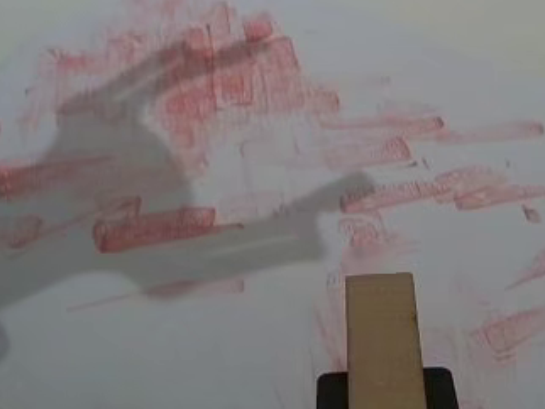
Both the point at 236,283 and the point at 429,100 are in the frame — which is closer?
the point at 236,283

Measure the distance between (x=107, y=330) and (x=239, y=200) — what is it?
0.06 meters

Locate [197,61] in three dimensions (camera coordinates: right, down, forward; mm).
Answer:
(-30, -59, 281)

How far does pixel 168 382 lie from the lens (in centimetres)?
21.4

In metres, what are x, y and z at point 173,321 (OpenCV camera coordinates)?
(-0.032, 0.039, 0.224)

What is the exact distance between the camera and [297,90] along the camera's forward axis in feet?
0.88

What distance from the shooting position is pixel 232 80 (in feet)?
0.90

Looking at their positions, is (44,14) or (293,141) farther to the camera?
(44,14)

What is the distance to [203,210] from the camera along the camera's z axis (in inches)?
9.60

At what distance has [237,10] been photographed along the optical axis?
29.4cm

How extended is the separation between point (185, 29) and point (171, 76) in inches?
1.04

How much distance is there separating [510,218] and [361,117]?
70 mm

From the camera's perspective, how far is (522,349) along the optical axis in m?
0.20

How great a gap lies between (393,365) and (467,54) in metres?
0.16

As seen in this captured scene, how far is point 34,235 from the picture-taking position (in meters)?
0.25

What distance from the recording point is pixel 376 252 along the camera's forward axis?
0.23 meters

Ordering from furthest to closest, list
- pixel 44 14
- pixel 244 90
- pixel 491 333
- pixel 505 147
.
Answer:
pixel 44 14, pixel 244 90, pixel 505 147, pixel 491 333

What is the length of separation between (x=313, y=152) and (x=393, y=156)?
1.17 inches

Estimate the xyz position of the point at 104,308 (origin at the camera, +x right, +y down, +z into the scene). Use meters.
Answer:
(-0.055, 0.035, 0.230)

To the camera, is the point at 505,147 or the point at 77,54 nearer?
the point at 505,147

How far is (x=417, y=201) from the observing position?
23.4 cm

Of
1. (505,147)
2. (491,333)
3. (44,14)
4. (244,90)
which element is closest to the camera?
(491,333)

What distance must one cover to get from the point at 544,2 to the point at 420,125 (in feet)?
0.30
